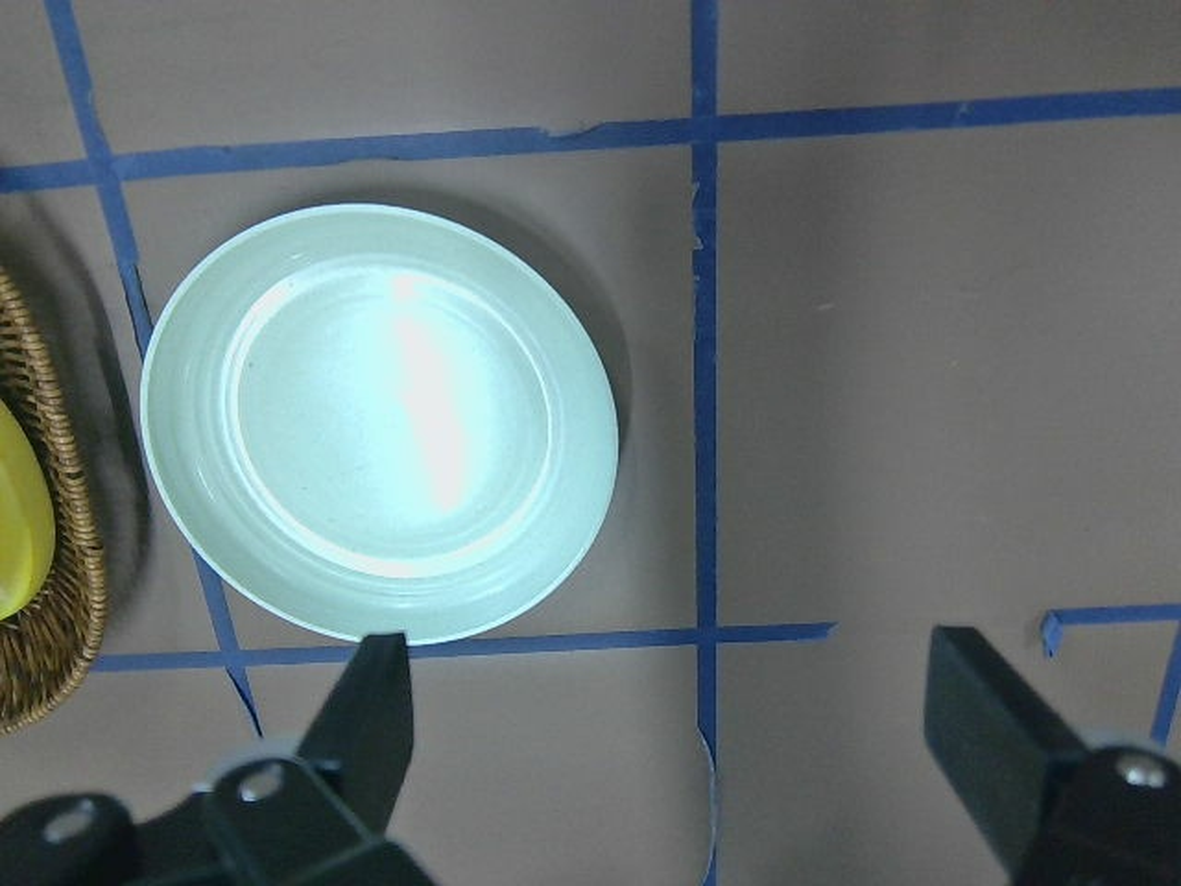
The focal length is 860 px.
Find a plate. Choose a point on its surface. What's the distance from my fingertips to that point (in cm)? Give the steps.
Where the fingertips would meet: at (666, 650), depth ≈ 15.9 cm
Plate: at (379, 410), depth ≈ 37.4 cm
Ahead = object depth - fingertip depth = 37.4 - 15.9 = 21.5 cm
Right of the fingertips ≈ -10.9 cm
Down from the fingertips ≈ -5.2 cm
Distance = √(ahead² + right² + down²) = √(21.5² + (-10.9)² + (-5.2)²) = 24.7 cm
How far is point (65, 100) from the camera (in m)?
0.331
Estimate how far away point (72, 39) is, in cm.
32.2
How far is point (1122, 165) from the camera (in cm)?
34.1
